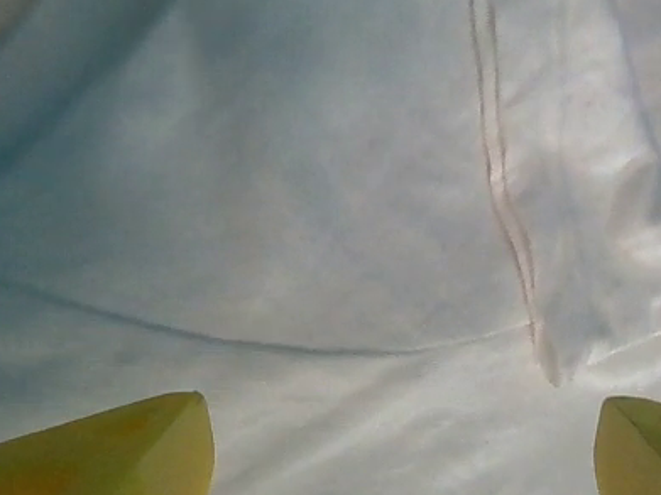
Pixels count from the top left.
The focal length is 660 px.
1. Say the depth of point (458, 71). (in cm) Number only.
16.7
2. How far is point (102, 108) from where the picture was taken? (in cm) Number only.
13.2
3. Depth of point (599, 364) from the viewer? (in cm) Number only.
21.4
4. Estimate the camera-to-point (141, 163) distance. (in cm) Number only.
13.8
